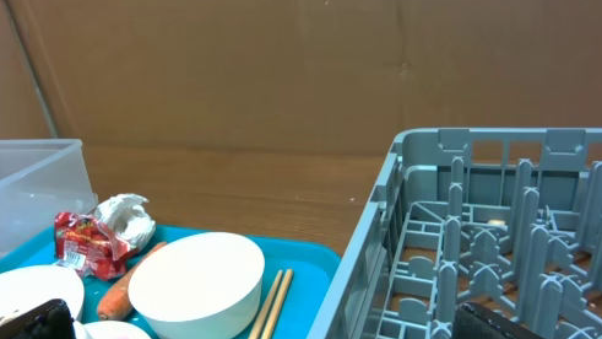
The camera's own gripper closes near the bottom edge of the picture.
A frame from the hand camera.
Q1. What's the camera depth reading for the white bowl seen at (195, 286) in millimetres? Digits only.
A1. 345

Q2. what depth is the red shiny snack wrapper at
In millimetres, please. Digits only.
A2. 455

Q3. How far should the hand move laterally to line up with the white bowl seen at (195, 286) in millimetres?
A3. 58 to the left

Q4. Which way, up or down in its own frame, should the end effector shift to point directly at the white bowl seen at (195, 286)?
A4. down

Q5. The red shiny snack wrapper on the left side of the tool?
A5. Yep

